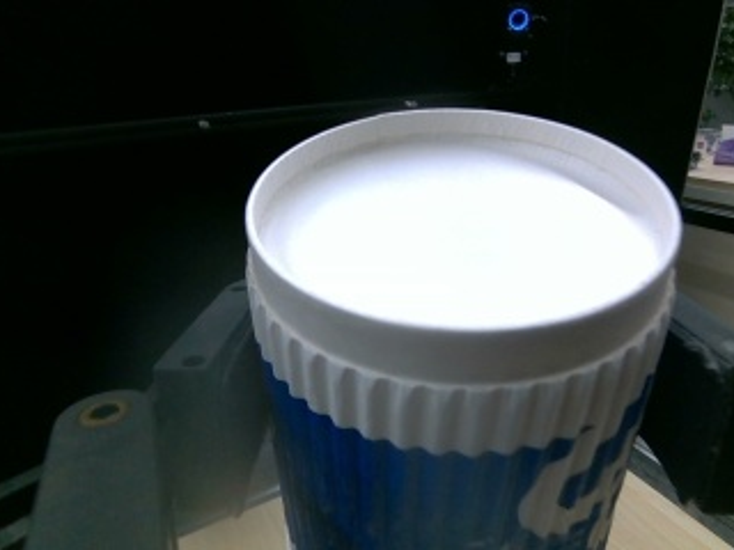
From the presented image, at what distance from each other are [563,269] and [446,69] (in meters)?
1.374

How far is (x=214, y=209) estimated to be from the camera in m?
1.145

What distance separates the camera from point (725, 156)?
156.1 centimetres

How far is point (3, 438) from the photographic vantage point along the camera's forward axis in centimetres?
119.0

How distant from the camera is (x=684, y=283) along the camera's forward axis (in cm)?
158.1

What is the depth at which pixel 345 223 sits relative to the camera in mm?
77

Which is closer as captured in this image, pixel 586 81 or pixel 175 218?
pixel 175 218

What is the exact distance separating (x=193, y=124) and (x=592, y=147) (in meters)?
1.094

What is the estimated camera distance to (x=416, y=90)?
4.235 feet

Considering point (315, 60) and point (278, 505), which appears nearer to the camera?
point (278, 505)

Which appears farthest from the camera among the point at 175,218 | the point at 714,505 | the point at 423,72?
the point at 423,72

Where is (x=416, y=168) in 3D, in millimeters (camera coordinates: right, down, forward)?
(9, -19, 88)

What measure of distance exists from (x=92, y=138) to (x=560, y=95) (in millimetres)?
1174

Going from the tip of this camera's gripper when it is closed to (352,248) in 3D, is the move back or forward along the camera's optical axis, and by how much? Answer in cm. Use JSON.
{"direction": "back", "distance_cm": 3.9}

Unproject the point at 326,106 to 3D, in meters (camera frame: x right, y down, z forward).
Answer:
(-0.093, -0.397, 1.180)

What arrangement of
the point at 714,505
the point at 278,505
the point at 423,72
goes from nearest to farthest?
the point at 714,505 < the point at 278,505 < the point at 423,72

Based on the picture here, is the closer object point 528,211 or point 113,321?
point 528,211

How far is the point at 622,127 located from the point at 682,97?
151 mm

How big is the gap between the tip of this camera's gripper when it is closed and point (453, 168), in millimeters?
35

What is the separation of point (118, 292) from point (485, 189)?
3.937 feet

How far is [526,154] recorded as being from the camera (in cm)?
8.9

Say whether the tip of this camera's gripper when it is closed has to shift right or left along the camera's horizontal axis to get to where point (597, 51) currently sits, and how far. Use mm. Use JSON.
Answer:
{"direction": "right", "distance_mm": 587}

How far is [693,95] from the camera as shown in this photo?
111.9 cm

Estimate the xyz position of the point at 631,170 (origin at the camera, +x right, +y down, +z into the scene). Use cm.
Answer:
(4.2, -1.7, 7.7)

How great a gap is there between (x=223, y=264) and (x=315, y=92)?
0.457m

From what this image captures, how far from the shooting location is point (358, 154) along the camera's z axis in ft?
0.303

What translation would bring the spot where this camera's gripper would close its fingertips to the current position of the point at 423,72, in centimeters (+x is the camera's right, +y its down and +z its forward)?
(13.1, -53.4, 117.3)
